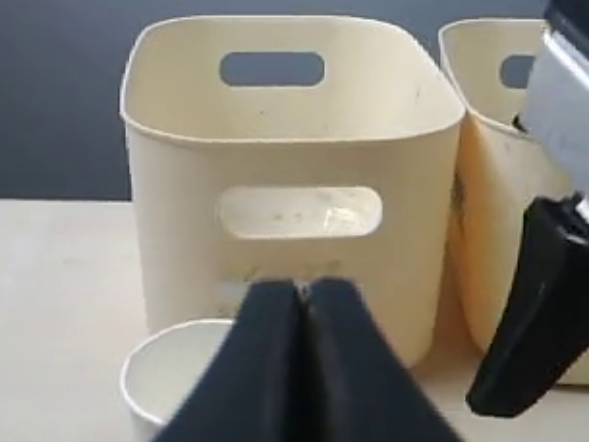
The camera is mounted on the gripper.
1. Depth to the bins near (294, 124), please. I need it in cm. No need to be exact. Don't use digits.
sixty-four centimetres
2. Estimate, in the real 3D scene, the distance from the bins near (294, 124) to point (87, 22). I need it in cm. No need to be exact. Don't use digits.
thirty-nine centimetres
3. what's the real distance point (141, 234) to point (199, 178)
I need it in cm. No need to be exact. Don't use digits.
six centimetres
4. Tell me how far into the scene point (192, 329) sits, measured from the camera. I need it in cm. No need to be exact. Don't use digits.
thirty-nine centimetres
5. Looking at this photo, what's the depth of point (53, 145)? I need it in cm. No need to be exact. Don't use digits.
one hundred two centimetres
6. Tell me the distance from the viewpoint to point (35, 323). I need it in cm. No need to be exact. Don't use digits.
fifty-three centimetres
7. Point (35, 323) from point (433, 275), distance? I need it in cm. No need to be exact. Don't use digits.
twenty-two centimetres
